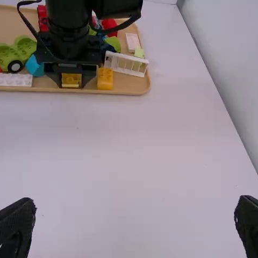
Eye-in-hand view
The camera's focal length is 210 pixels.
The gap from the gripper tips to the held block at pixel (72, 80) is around three hundred sixty-seven millimetres.
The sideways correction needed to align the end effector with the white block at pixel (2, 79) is two hundred fifty-two millimetres left.
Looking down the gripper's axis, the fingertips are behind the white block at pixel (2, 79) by three hundred twenty-six millimetres.
